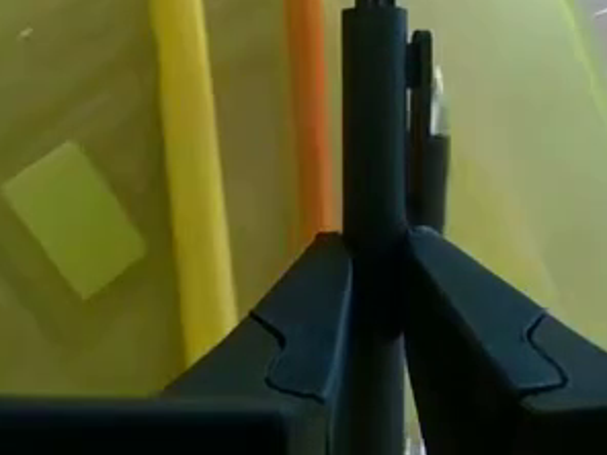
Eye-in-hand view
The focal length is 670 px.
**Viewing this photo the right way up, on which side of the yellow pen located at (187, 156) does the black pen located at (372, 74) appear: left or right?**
right

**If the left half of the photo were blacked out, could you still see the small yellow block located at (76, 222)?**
no

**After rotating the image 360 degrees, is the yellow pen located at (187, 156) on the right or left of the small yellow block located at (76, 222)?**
right

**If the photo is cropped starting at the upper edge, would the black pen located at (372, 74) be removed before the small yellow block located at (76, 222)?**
yes

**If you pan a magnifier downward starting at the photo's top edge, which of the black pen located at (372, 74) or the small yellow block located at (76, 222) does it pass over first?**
the black pen

